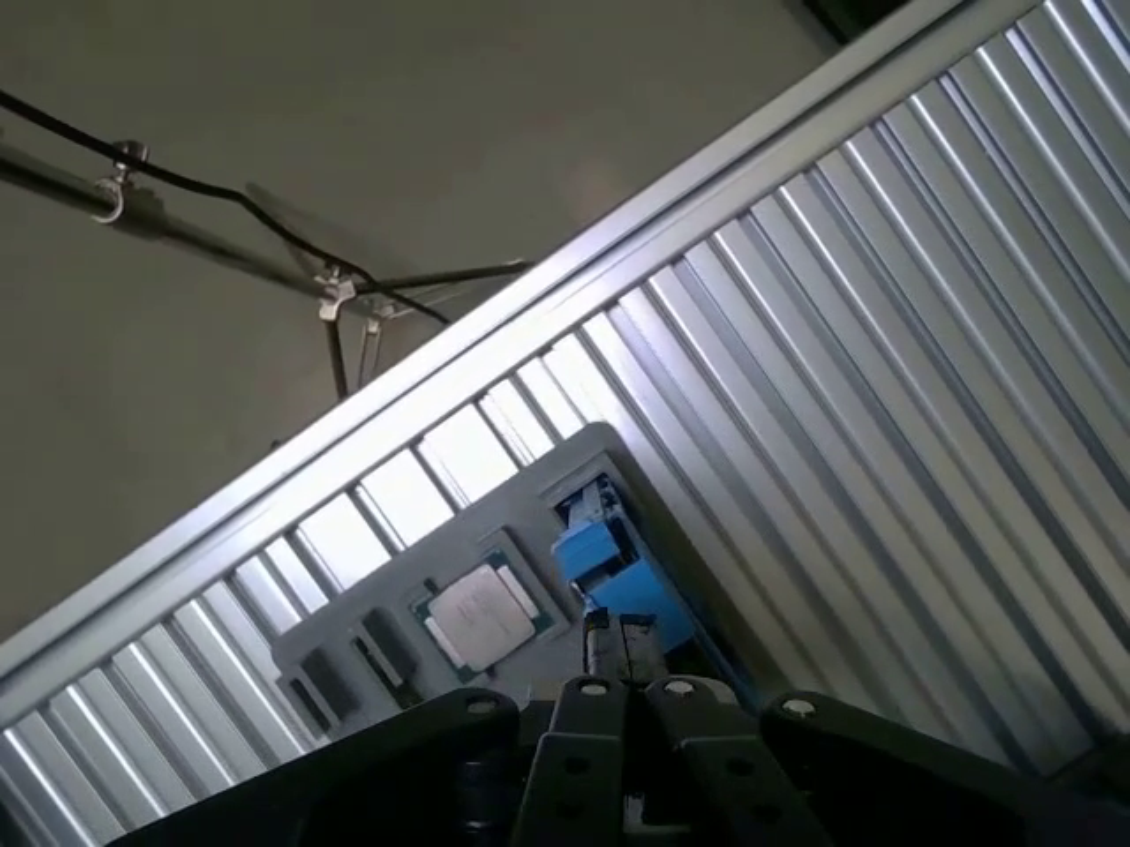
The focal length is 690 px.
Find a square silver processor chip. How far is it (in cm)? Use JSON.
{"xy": [481, 618], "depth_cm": 32.8}
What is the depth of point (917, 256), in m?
0.34
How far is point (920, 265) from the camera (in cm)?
34.3
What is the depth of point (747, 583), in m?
0.35
